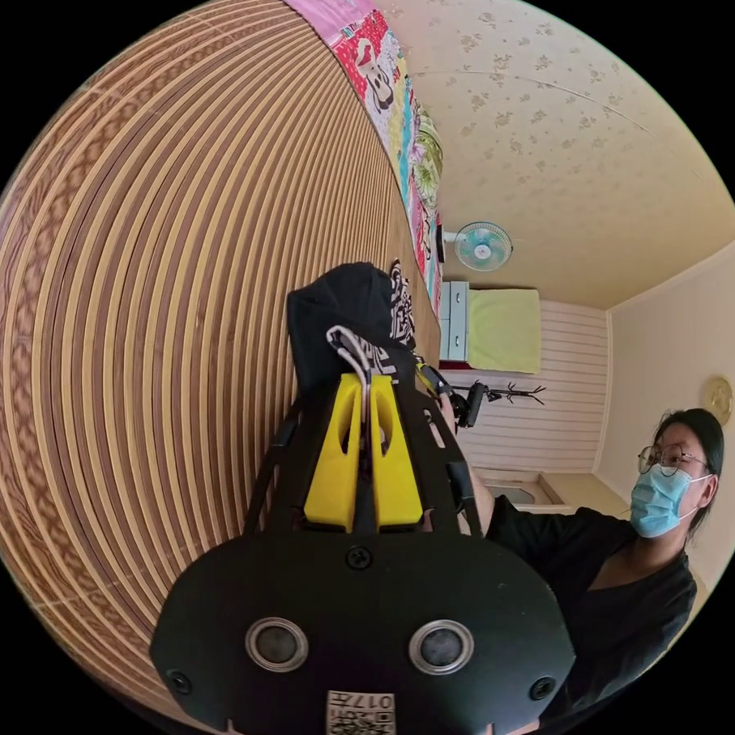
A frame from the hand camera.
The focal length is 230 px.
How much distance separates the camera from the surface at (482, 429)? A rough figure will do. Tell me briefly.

Roughly 2.8 metres.

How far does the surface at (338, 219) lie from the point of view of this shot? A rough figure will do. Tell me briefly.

Somewhere near 0.2 metres.

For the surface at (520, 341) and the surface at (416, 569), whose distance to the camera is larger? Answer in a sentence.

That would be the surface at (520, 341).

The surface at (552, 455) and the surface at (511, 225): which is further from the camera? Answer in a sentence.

The surface at (552, 455) is the more distant one.

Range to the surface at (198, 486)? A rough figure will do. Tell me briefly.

Approximately 0.1 metres.

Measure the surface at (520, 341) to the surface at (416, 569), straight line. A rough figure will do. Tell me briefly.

3.0 metres or so.

